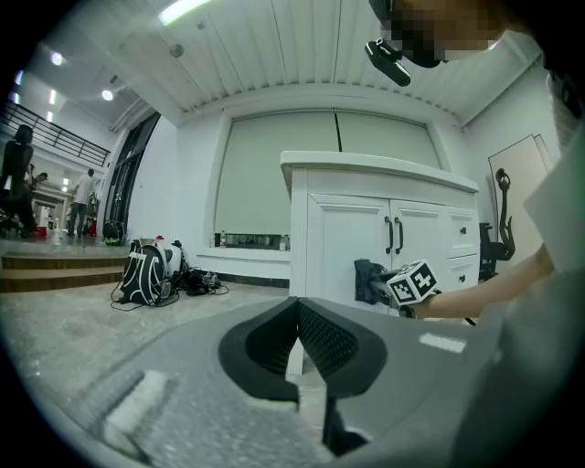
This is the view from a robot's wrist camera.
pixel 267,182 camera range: 166 centimeters.
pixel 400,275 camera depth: 24 centimeters.
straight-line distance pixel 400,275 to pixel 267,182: 169 centimeters.
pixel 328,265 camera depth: 40 centimeters.
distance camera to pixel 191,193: 159 centimeters.
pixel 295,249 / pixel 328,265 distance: 11 centimeters.
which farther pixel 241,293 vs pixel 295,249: Pixel 241,293.
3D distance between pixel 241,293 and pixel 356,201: 122 centimeters.
